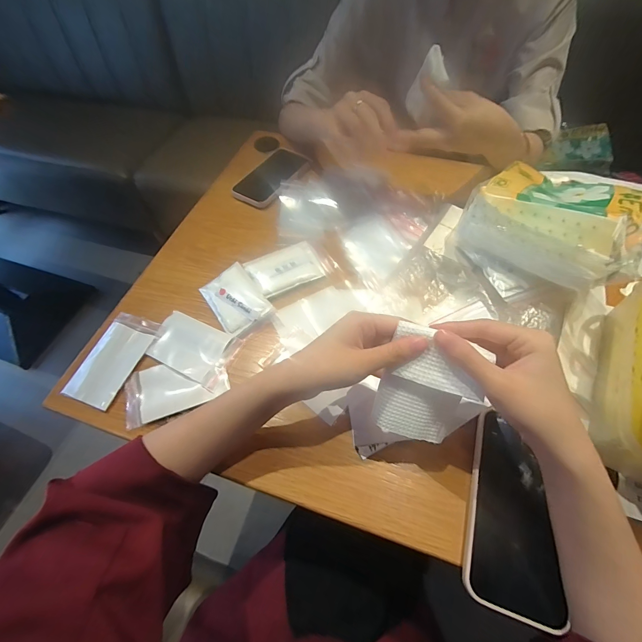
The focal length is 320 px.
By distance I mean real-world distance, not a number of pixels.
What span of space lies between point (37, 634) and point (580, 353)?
19.86 inches

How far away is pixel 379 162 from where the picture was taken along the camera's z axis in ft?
1.771

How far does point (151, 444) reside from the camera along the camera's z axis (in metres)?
0.285

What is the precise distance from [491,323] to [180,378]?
328 millimetres

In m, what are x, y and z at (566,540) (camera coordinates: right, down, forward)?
(0.187, 0.168, 0.241)

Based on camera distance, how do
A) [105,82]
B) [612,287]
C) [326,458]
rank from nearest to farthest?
[326,458] → [612,287] → [105,82]

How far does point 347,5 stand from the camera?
1.882 feet

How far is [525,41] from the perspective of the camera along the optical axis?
0.554 metres

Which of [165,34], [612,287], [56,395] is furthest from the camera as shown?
[165,34]

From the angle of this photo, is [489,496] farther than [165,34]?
No

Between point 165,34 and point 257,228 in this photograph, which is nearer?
point 257,228

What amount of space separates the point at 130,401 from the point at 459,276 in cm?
41.9

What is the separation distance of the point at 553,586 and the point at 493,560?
0.049m

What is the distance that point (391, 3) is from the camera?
22.41 inches

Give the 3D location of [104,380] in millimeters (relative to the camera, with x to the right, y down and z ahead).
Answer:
(-257, 71, 376)

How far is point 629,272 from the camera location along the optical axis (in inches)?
11.72

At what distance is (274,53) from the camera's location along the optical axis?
127.0cm

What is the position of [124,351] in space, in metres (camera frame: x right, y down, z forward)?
(-0.242, 0.037, 0.389)

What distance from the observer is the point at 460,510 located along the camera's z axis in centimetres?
29.9

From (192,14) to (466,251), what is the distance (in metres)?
1.373

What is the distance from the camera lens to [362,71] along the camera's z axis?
2.082 feet

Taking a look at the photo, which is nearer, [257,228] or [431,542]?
[431,542]

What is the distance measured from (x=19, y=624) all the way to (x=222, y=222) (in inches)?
18.06
